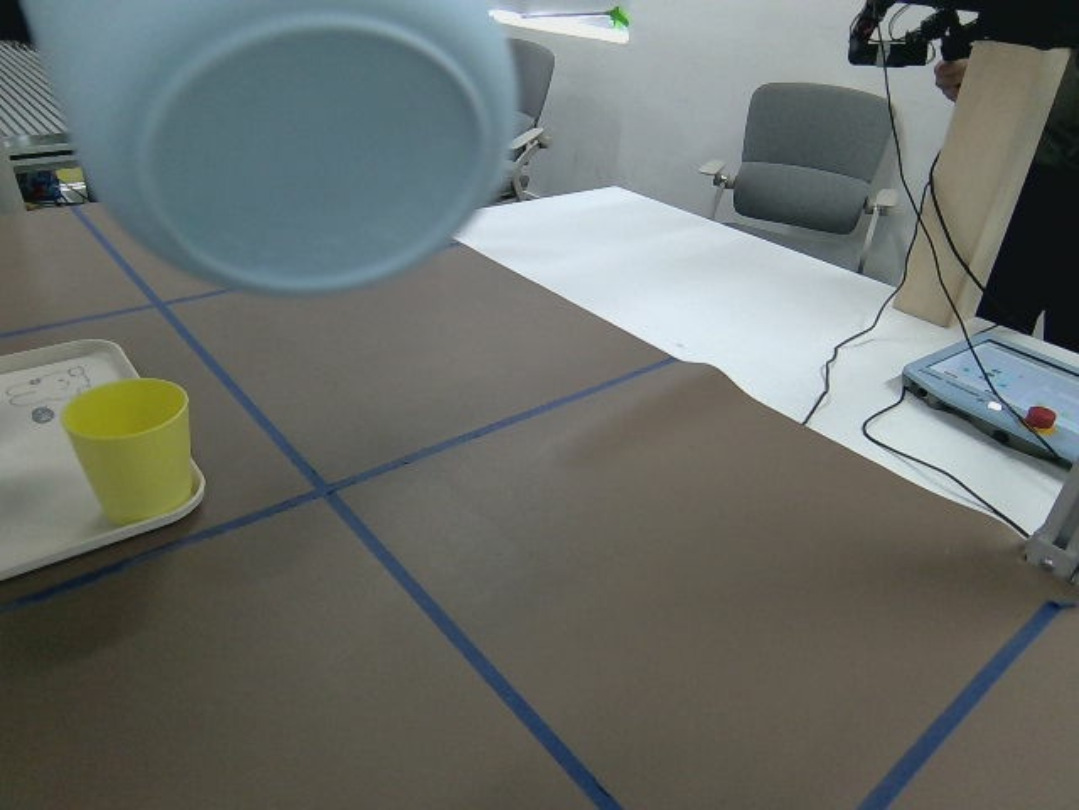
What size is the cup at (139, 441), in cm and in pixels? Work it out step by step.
Actual size: about 9.7 cm
Opposite edges: (113, 384), (170, 510)
Size in pixels = sqrt((170 - 113)^2 + (510 - 384)^2) = 138 px
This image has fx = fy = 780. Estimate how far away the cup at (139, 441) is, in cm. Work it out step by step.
Distance from the camera = focal length * actual size / size in pixels = 780 * 9.7 / 138 = 54.8 cm
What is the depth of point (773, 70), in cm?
271.0
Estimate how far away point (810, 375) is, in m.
1.036
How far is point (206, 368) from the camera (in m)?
0.746
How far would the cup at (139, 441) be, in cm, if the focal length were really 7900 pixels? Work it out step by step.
Distance from the camera = focal length * actual size / size in pixels = 7900 * 9.7 / 138 = 555.3 cm
